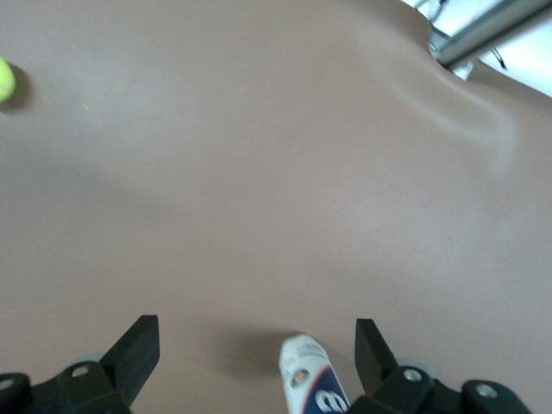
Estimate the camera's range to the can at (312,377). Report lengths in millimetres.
It's 413 millimetres away.

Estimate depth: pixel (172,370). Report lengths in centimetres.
Approximately 52.3 centimetres.

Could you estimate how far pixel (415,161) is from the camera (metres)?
It's 0.527 metres away.

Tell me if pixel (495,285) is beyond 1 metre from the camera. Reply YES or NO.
NO

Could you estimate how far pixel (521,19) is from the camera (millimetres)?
Close to 383 millimetres.

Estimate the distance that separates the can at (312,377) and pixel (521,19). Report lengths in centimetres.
48.9 centimetres or so.

